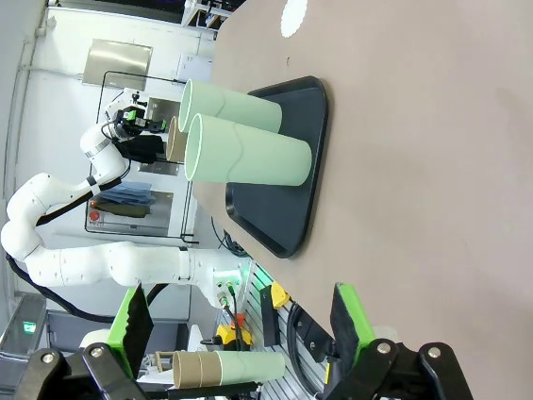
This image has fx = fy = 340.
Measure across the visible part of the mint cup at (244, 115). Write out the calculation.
True size ≈ 17.0 cm
Edge pixels: (180, 105), (280, 121)
Size in pixels = √((280 − 180)² + (121 − 105)²) = 101 px
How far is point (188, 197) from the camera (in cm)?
440.5
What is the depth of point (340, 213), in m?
0.387
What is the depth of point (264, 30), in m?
0.663
